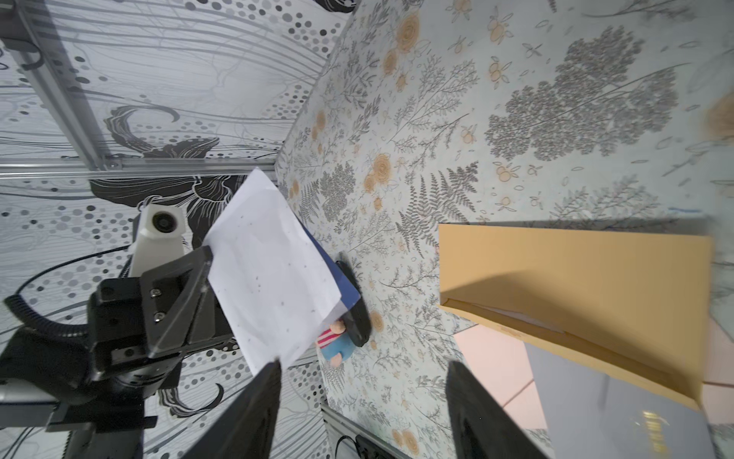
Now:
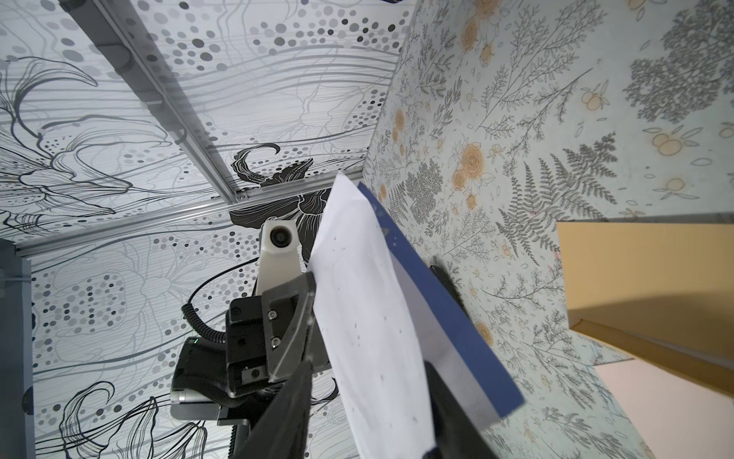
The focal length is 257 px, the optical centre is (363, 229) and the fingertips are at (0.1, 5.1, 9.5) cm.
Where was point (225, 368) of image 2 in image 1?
[85, 353]
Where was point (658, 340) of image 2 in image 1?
[491, 307]
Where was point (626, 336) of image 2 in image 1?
[473, 307]
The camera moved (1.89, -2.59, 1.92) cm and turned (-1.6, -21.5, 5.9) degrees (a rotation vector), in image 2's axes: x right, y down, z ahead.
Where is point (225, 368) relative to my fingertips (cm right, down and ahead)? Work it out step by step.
Match in image 1: (85, 353)
Lens distortion: small
With the camera's turn undone = (85, 353) rotated by (1.6, 21.5, -5.9) degrees = (250, 333)
Parallax in y = 333 - 368 = -35 px
Pixels from centre = 333 - 229 = 104 px
Depth = (focal length × move down - pixels from centre × move ahead) / parallax = (257 × (-2.59) - 104 × 1.92) / (-35) = (-665.63 - 199.68) / (-35) = -865.31 / (-35) = 24.7 cm
Right of the camera ≈ -13.3 cm
Down from the camera ≈ 12.5 cm
Offset = (right, down, depth) - fingertips = (-13.3, 12.5, 24.7) - (0.1, 5.1, 9.5) = (-13.4, 7.4, 15.2) cm
Between the fingers? no
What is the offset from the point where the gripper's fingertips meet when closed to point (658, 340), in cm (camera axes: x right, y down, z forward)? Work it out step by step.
Match in image 1: (491, 307)
Lens distortion: small
With the camera's turn undone = (491, 307) rotated by (1.6, 21.5, -5.9) degrees = (657, 300)
Parallax in y = 300 - 340 = -40 px
Pixels from centre = 300 - 229 = 71 px
Depth = (focal length × move down - pixels from centre × move ahead) / parallax = (257 × (-2.59) - 71 × 1.92) / (-40) = (-665.63 - 136.32) / (-40) = -801.95 / (-40) = 20.0 cm
Right of the camera ≈ 23.0 cm
Down from the camera ≈ 8.1 cm
Offset = (right, down, depth) - fingertips = (23.0, 8.1, 20.0) - (0.1, 5.1, 9.5) = (22.9, 3.0, 10.5) cm
Between the fingers? no
